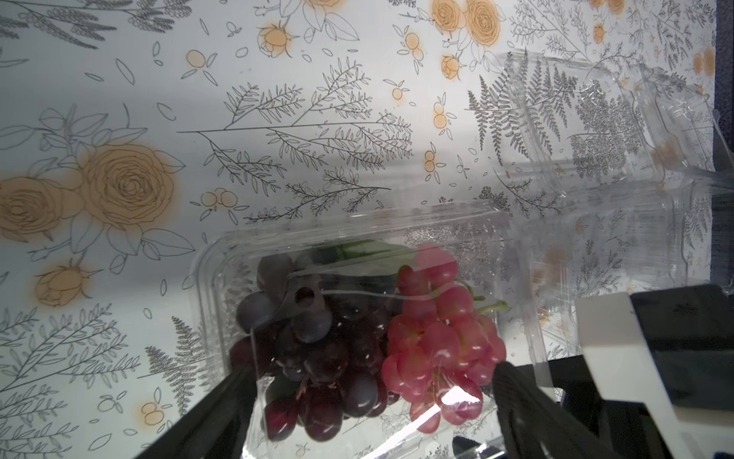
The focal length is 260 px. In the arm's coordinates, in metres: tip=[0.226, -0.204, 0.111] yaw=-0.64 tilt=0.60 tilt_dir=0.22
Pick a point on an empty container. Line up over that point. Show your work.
Empty container: at (603, 119)
Spot straight below the gripper: (315, 301)
Gap right in the image ≈ 0.336 m
Gap up in the image ≈ 0.162 m
Image right, in the arm's axes = (cos(yaw), sin(yaw)) = (cos(-0.64), sin(-0.64)) = (0.802, -0.597)
Image up, in the arm's axes = (-sin(yaw), cos(yaw)) = (0.597, 0.802)
Move = gap right · image right + gap up · image up = 0.336 · (0.802, -0.597) + 0.162 · (0.597, 0.802) = (0.366, -0.071) m
Target = tip + move = (0.226, -0.204) + (0.366, -0.071) = (0.592, -0.275) m
Distance to move = √(0.366² + (-0.071)²) = 0.373 m
Lined up before moving (within 0.02 m)? 0.373 ≥ 0.02, so no
